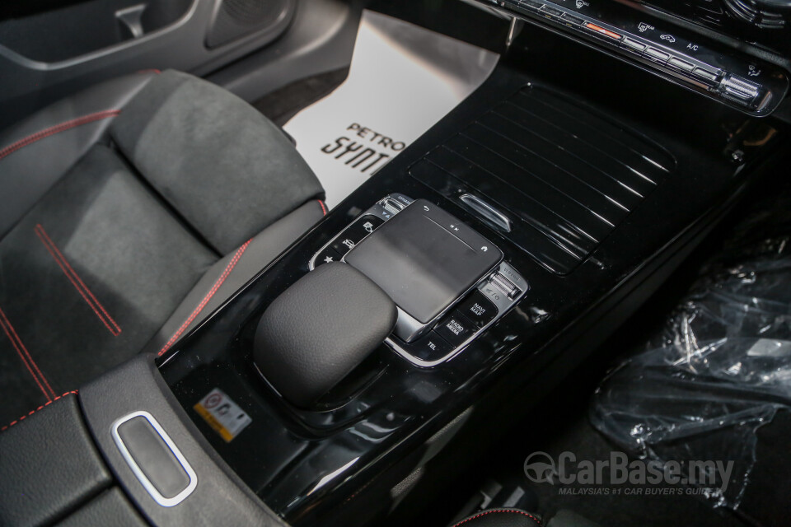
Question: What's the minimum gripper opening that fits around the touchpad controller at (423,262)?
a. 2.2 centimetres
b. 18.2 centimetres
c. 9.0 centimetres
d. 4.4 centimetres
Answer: c

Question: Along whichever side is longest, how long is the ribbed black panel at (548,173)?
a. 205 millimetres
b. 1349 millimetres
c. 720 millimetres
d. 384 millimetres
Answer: a

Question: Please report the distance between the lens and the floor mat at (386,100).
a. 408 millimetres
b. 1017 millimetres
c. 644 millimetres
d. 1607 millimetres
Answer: b

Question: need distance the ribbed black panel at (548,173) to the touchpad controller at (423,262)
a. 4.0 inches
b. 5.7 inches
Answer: b

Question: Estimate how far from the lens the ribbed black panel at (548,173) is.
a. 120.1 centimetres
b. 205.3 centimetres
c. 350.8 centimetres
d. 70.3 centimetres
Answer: d

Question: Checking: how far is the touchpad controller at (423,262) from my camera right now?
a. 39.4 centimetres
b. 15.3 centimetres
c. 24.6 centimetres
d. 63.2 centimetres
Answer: d

